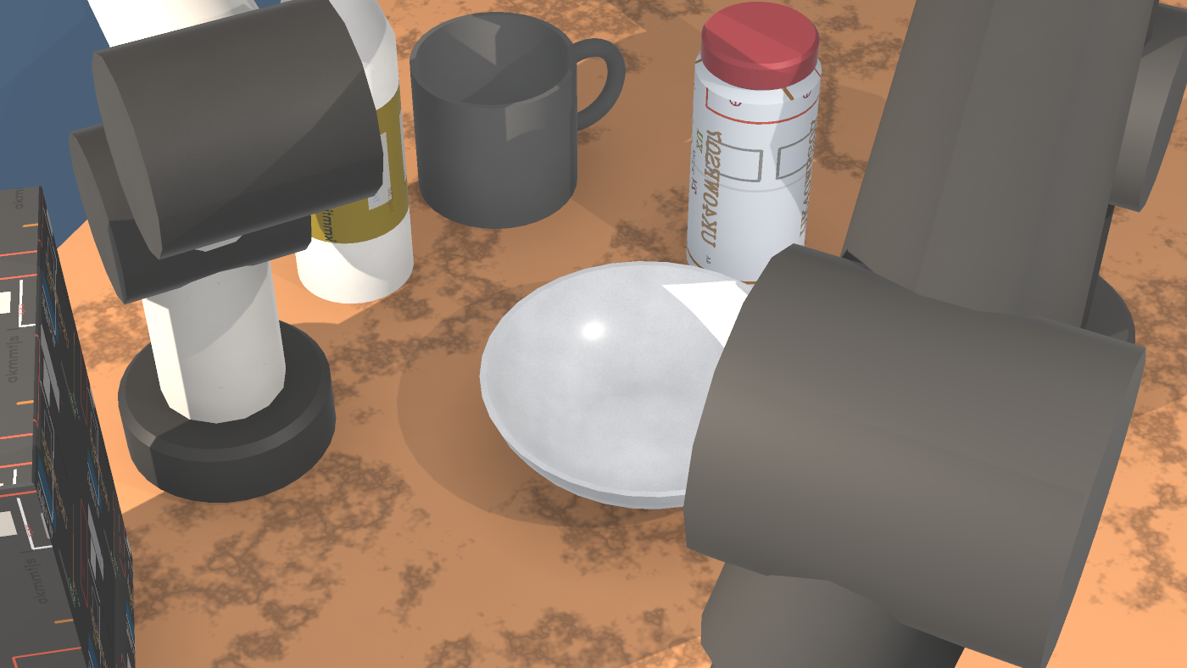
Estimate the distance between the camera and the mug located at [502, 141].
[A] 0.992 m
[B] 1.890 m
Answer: [A]
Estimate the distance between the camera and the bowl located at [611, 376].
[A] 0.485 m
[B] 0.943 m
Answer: [B]
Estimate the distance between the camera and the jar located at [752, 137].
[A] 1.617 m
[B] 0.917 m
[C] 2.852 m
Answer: [B]
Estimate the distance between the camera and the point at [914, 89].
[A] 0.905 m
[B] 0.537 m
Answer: [B]
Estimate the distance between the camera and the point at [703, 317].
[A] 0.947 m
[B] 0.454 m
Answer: [A]
